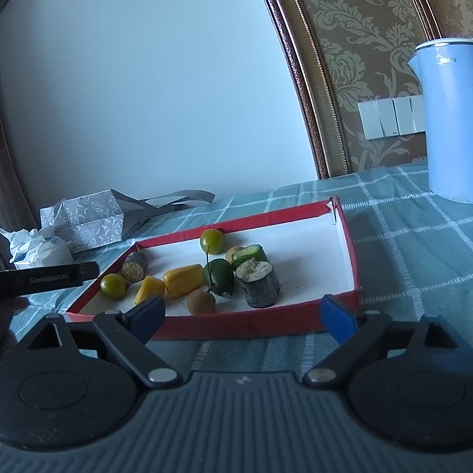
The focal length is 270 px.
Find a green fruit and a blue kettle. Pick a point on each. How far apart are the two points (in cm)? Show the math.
Green fruit: pixel (220, 273), depth ≈ 26.8 cm
Blue kettle: pixel (461, 150), depth ≈ 26.3 cm
Difference across the image ≈ 35.0 cm
Depth difference = 26.8 - 26.3 = 0.5 cm
Straight-line distance = sqrt(difference across the image^2 + depth difference^2) = sqrt(35.0^2 + 0.5^2) = 35.0 cm
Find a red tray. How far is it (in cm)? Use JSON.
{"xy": [307, 245], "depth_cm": 31.2}
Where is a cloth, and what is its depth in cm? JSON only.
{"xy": [465, 263], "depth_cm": 19.0}
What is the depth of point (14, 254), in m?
0.487
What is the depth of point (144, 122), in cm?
74.2
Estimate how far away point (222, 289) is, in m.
0.261
